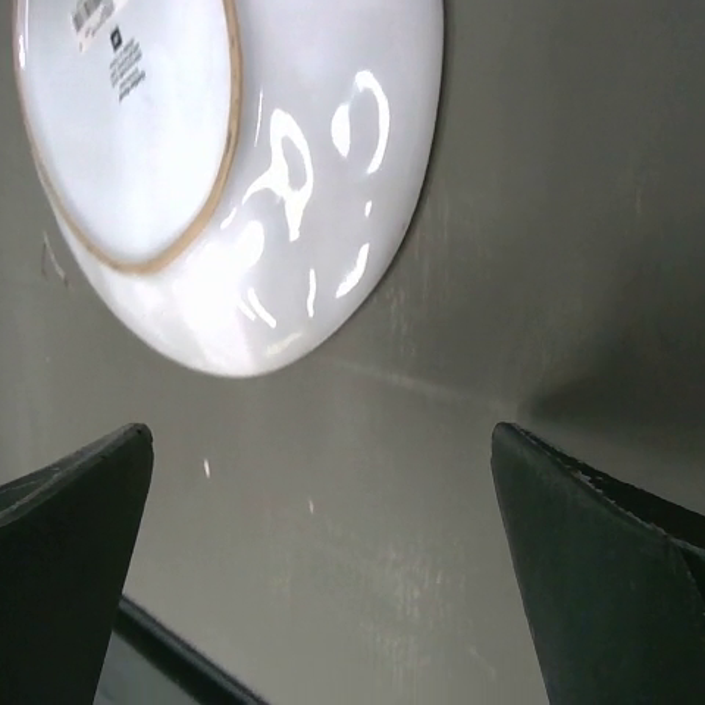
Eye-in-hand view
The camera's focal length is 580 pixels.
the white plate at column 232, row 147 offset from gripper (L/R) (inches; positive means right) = -1.0
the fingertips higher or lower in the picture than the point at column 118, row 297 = lower
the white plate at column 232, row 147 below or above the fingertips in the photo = above
